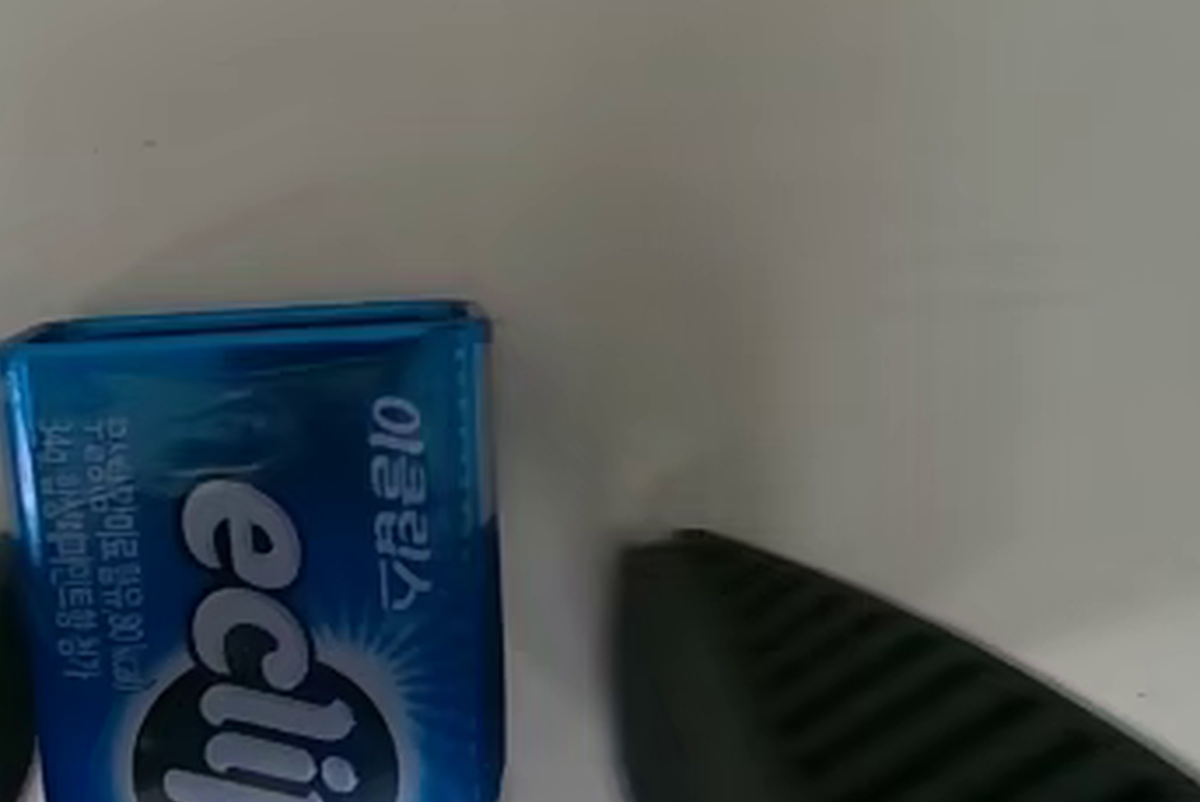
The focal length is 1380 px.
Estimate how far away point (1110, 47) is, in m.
0.112
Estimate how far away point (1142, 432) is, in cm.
12.0
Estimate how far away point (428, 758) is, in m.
0.108
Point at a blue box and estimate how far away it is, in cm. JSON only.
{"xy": [253, 492], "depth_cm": 10.4}
